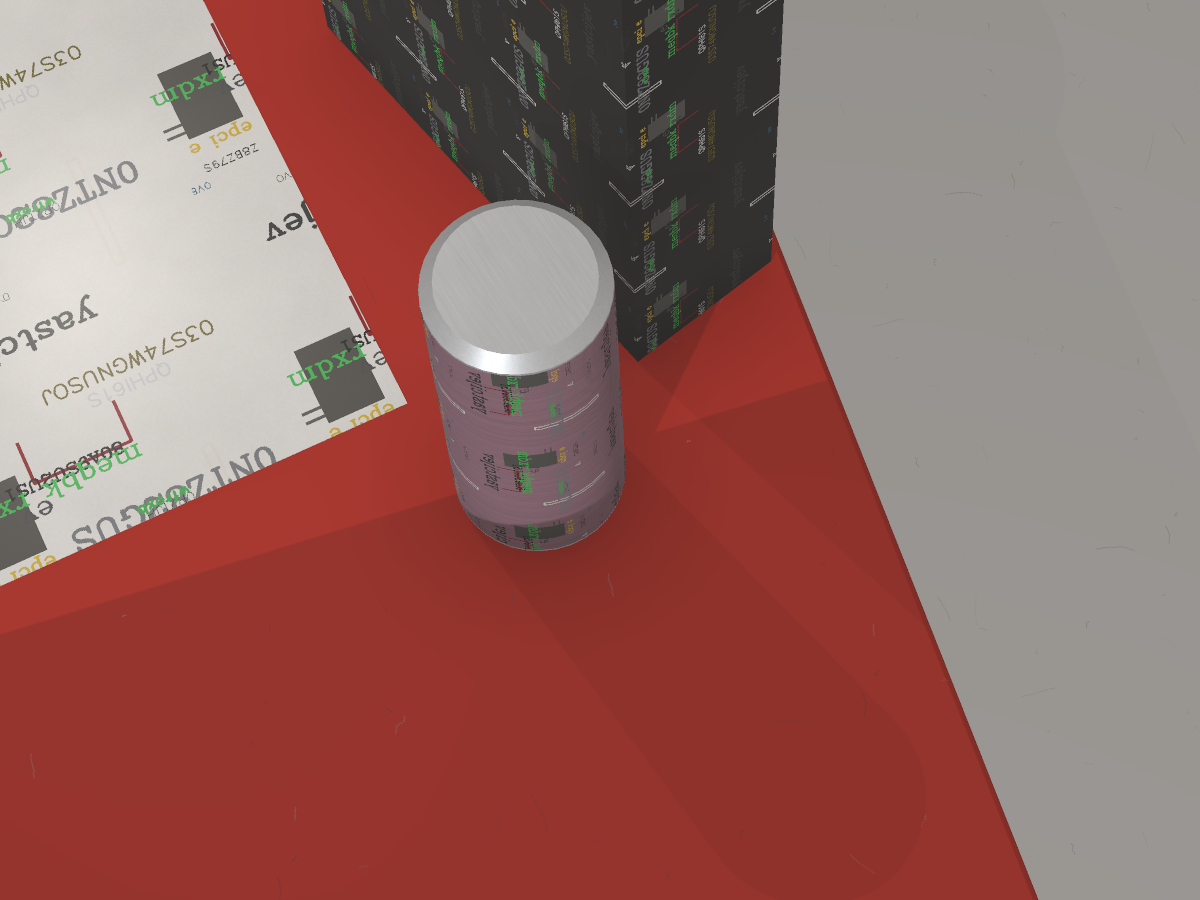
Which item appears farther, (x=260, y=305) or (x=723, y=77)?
(x=260, y=305)

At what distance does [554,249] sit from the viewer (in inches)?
30.64

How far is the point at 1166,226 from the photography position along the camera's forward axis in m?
1.896

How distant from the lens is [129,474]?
902 mm

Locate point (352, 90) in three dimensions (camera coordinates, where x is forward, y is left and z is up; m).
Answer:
(0.956, 0.082, 0.119)

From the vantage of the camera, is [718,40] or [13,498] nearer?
[718,40]

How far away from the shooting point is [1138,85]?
6.365 feet

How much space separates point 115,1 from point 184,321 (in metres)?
0.125

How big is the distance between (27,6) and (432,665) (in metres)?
0.276

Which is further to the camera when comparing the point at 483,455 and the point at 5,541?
the point at 5,541

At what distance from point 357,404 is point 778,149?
105.5cm

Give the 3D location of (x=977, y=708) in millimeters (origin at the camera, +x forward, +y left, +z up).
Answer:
(1766, -231, -158)

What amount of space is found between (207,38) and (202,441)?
0.486 ft

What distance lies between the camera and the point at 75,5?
97.3 cm

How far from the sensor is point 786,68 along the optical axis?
6.411 ft

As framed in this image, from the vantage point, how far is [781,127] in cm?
193.6

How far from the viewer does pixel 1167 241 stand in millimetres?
1892

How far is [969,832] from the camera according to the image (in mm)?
847

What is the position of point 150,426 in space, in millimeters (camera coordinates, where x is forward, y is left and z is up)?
(908, 142, 7)

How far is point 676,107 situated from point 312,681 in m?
0.213

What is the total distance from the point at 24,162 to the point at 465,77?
168 mm
